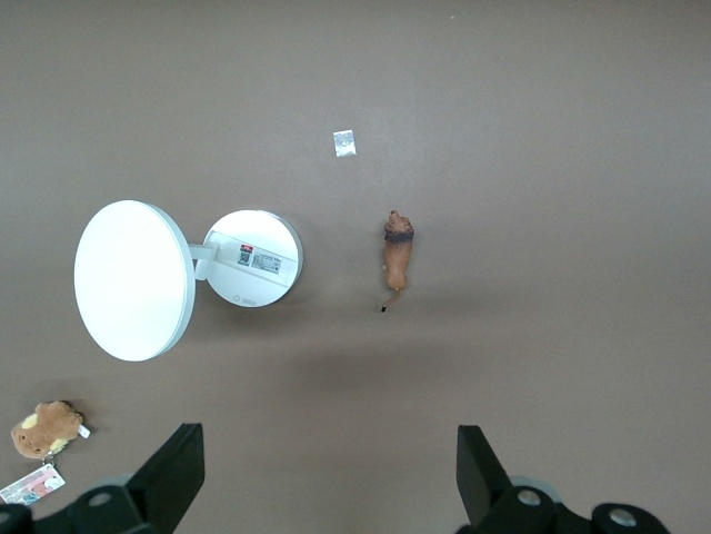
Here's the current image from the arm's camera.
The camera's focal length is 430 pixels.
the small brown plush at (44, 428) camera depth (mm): 543
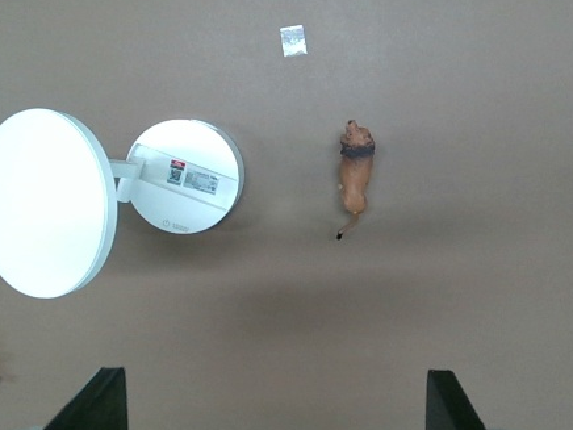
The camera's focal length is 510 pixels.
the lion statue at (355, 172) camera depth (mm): 484
